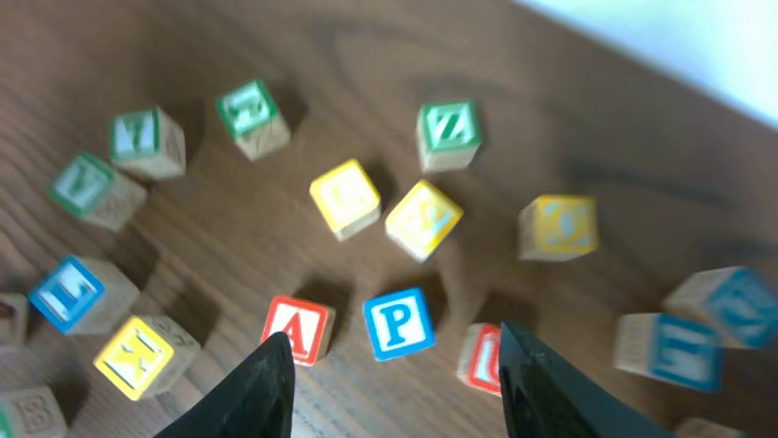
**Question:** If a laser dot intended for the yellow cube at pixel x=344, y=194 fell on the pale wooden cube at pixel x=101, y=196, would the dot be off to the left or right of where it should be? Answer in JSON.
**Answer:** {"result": "left"}

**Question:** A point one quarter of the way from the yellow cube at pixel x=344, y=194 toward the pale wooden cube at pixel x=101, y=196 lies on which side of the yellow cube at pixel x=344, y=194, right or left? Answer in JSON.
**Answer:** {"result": "left"}

